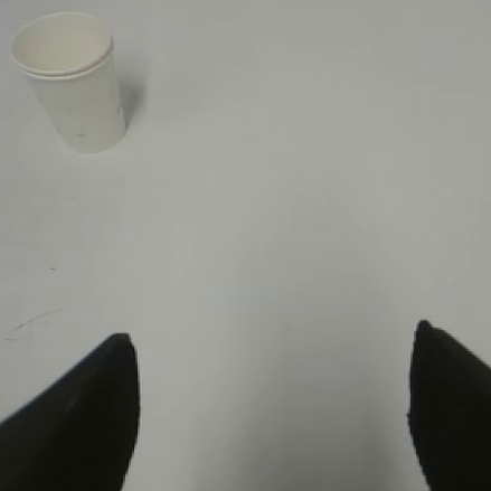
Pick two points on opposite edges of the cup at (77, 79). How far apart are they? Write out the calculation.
Real size ≈ 6.2 cm
Edge pixels: (40, 102), (113, 59)
Apparent size = sqrt((113 - 40)^2 + (102 - 59)^2) = 85 px
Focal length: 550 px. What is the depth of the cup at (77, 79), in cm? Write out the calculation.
Depth = focal length * real size / apparent size = 550 * 6.2 / 85 = 40.1 cm
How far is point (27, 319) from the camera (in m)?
0.367
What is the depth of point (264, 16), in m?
0.564
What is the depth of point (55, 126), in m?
0.438
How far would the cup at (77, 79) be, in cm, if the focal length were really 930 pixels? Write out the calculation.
Depth = focal length * real size / apparent size = 930 * 6.2 / 85 = 67.8 cm
